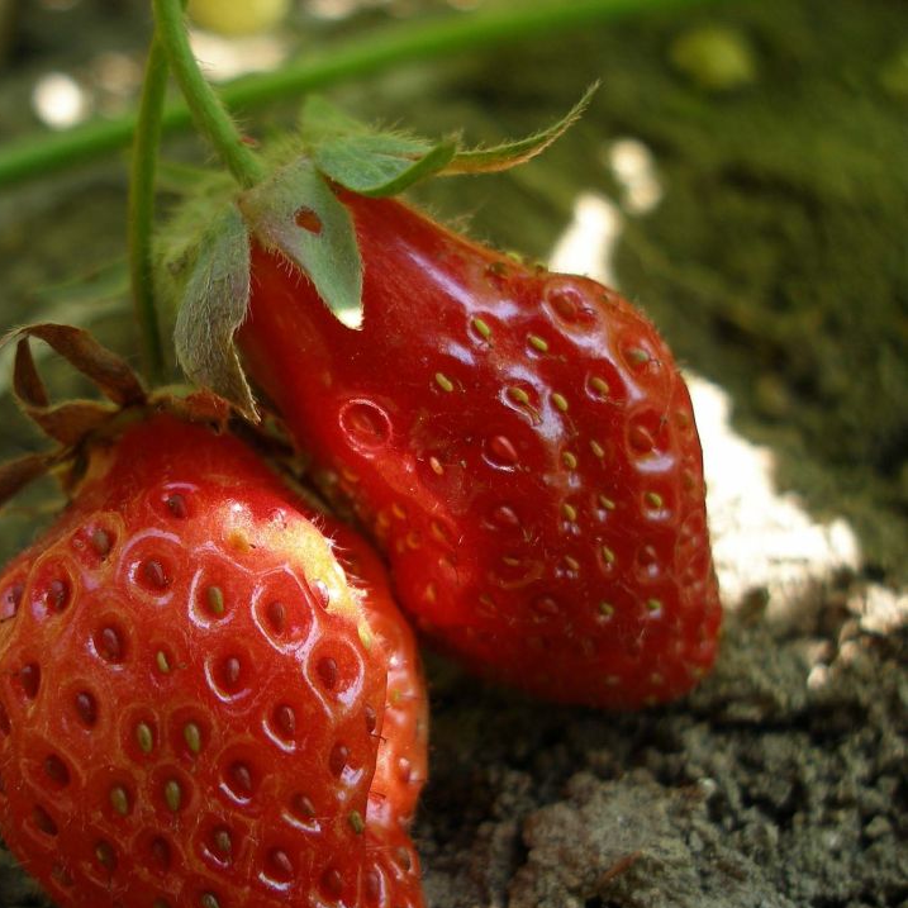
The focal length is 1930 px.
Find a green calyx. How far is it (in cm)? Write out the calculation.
Pixel: (290, 217)
Endpoints: (161, 300), (594, 84)
Size in pixels = √((594 − 161)² + (300 − 84)²) = 484 px
Real size ≈ 2.8 cm
Distance from the camera = focal length × real size ÷ size in pixels = 1930 × 2.8 ÷ 484 = 11.2 cm
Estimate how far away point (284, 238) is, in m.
0.108
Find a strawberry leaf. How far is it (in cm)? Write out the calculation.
Pixel: (218, 312)
Endpoints: (215, 390), (226, 203)
Size in pixels = √((226 − 215)² + (390 − 203)²) = 187 px
Real size ≈ 1.1 cm
Distance from the camera = focal length × real size ÷ size in pixels = 1930 × 1.1 ÷ 187 = 11.4 cm
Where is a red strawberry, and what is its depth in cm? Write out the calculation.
Pixel: (504, 457)
Endpoints: (261, 248), (698, 678)
Size in pixels = √((698 − 261)² + (678 − 248)²) = 613 px
Real size ≈ 3.6 cm
Distance from the camera = focal length × real size ÷ size in pixels = 1930 × 3.6 ÷ 613 = 11.3 cm
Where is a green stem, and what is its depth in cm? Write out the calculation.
Pixel: (147, 209)
Endpoints: (152, 384), (155, 39)
Size in pixels = √((155 − 152)² + (384 − 39)²) = 345 px
Real size ≈ 2.1 cm
Distance from the camera = focal length × real size ÷ size in pixels = 1930 × 2.1 ÷ 345 = 11.7 cm
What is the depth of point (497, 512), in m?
0.113
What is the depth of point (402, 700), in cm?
11.3
